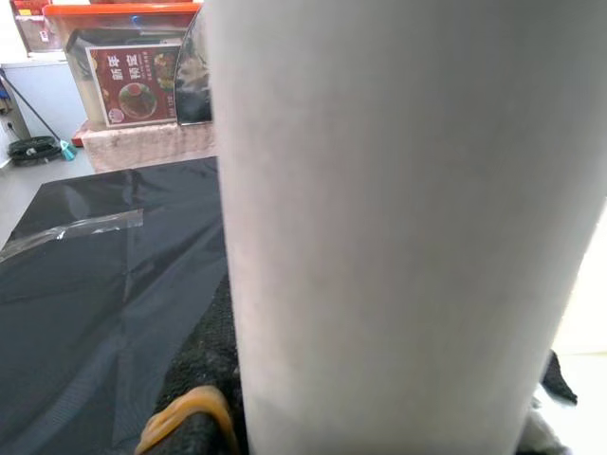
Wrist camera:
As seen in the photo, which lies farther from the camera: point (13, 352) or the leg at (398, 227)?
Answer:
point (13, 352)
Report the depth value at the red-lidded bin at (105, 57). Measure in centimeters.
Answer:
87.3
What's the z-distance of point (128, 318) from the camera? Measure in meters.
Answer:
0.338
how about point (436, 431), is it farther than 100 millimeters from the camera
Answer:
No
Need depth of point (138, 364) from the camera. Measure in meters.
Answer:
0.293
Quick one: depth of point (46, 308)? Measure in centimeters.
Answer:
35.2
